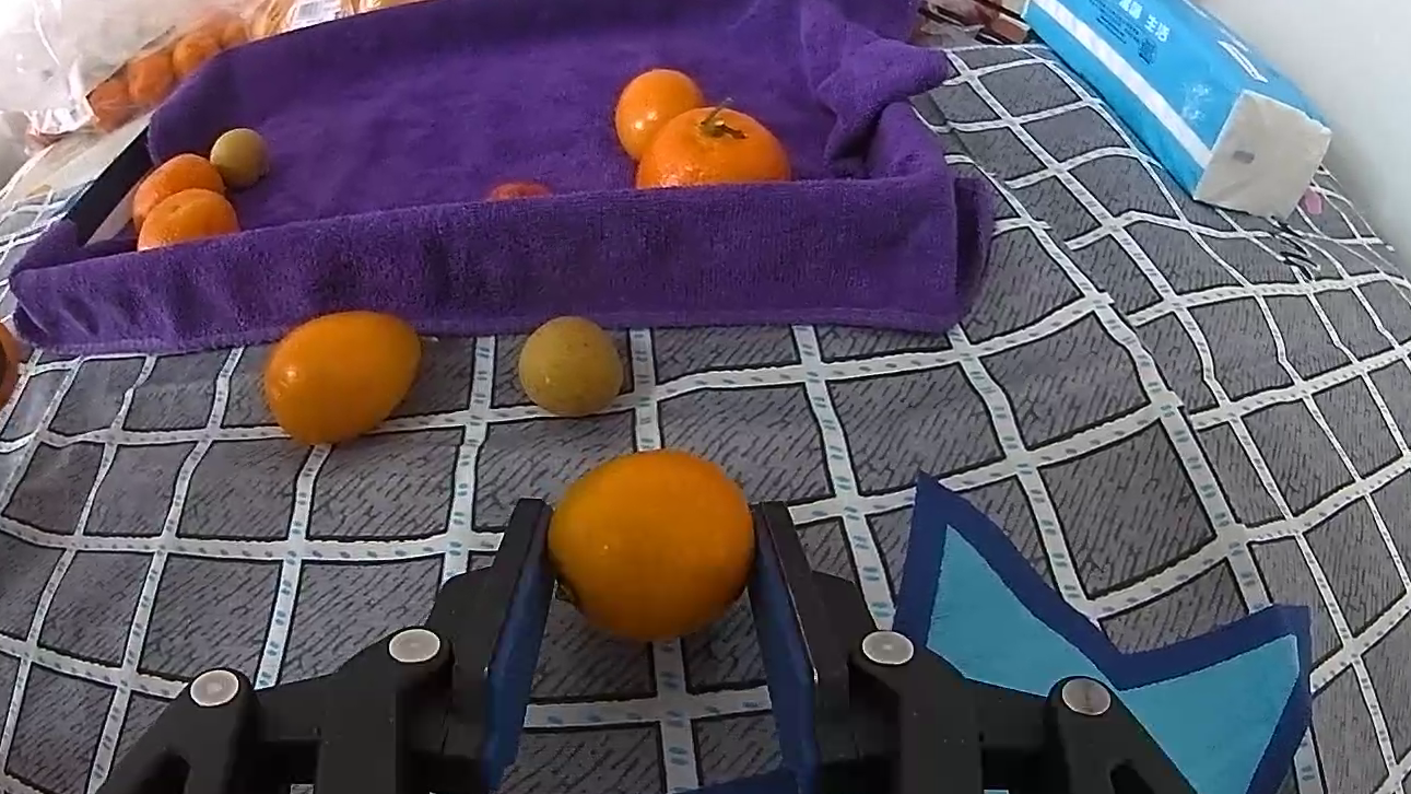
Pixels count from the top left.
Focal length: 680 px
How wide is the greenish fruit at (571, 365), so I know how far to open the claw? 1.0 inches
Compute the norm of the vector from the blue tissue pack at (1175, 86) to the tray at (530, 272). 10.0 inches
Is the blue tissue pack at (1175, 86) farther from the camera than the greenish fruit at (571, 365), or is it the other way around? the blue tissue pack
